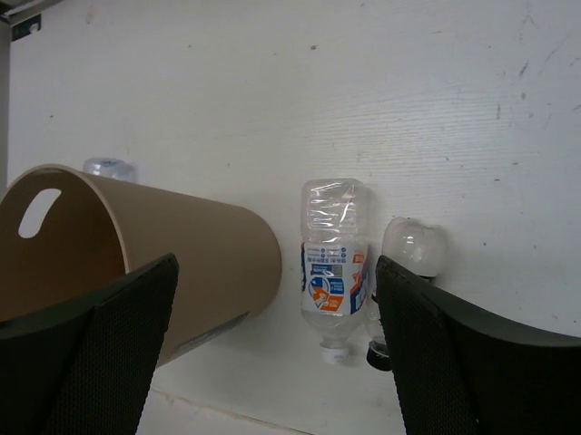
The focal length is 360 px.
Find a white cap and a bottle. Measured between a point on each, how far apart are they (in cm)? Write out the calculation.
White cap: at (331, 355), depth ≈ 37.5 cm
Bottle: at (333, 217), depth ≈ 41.1 cm
Offset in the image plane ≈ 14.7 cm
Depth offset = 41.1 - 37.5 = 3.6 cm
Distance = √(offset in the image plane² + depth offset²) = √(14.7² + 3.6²) = 15.1 cm
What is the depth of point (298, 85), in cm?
45.5
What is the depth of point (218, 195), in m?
0.50
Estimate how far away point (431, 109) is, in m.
0.38
